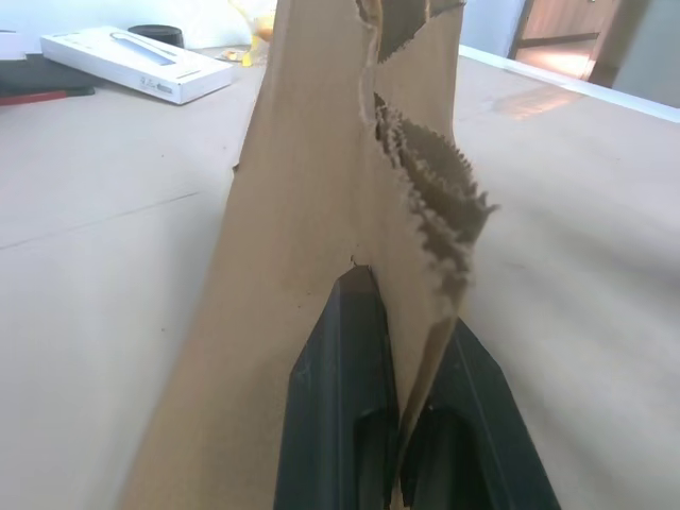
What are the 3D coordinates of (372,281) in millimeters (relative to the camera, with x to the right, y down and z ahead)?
(6, 5, 80)

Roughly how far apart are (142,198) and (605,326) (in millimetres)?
288

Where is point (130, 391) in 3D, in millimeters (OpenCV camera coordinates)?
(-83, 54, 163)

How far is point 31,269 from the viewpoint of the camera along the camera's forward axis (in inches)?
8.53

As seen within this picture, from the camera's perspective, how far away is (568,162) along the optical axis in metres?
0.39

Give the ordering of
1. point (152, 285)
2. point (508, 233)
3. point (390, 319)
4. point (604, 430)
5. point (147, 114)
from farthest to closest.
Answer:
point (147, 114), point (508, 233), point (152, 285), point (604, 430), point (390, 319)

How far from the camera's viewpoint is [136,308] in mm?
199

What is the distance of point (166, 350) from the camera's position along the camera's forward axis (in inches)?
7.08

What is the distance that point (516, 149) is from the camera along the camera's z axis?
1.315 feet

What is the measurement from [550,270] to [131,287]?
23.5 cm

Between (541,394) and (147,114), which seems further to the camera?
(147,114)

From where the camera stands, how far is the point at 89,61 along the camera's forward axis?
42.7 cm

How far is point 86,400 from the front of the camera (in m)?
0.16

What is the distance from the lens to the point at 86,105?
409mm

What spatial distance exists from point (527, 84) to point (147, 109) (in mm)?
518

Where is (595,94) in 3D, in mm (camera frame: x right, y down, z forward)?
(376, -237, 613)

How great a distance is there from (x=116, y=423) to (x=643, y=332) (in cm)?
24.8

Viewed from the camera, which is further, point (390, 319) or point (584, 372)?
point (584, 372)

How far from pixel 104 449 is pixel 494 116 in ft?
1.56

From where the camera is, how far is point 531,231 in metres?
0.28

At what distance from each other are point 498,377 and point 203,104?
44.2cm

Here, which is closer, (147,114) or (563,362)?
(563,362)

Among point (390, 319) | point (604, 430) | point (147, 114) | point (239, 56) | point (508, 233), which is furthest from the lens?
point (239, 56)
